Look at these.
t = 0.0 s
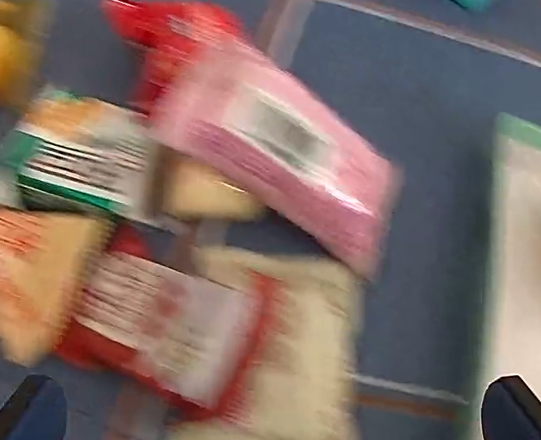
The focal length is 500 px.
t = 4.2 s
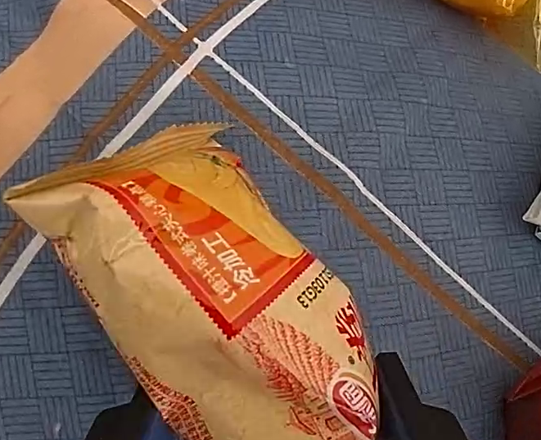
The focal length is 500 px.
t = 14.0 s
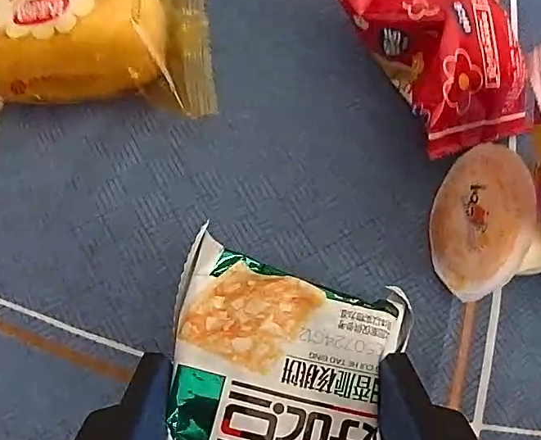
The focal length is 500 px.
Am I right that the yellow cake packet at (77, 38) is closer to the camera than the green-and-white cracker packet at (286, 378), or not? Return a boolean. false
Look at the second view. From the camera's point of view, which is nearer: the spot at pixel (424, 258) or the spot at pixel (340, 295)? the spot at pixel (340, 295)
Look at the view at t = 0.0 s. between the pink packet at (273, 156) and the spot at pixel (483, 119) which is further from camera the spot at pixel (483, 119)
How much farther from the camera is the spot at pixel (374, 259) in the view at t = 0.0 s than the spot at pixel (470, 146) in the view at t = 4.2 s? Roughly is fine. 2 inches
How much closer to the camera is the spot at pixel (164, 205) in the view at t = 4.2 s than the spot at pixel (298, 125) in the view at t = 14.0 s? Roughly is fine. 3 inches
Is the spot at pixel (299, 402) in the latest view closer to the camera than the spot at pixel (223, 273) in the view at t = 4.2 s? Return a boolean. false
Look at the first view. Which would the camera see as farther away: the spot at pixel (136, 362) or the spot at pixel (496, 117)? the spot at pixel (496, 117)
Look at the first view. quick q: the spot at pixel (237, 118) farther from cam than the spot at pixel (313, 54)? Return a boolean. false
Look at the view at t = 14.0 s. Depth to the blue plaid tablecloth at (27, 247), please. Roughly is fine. 6 inches
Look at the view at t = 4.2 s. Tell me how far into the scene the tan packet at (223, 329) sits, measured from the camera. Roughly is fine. 3 inches
